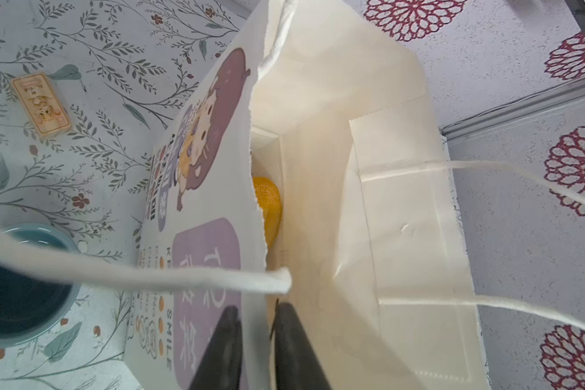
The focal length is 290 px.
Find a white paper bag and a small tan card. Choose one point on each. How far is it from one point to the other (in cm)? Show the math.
White paper bag: pixel (335, 118), depth ≈ 23.0 cm
Small tan card: pixel (32, 87), depth ≈ 29.4 cm
Gap across the image ≈ 28.7 cm
Depth gap = 29.4 - 23.0 = 6.4 cm
Total distance = √(gap across the image² + depth gap²) = √(28.7² + 6.4²) = 29.4 cm
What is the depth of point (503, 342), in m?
0.68
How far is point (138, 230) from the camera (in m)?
0.32
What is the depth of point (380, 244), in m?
0.19
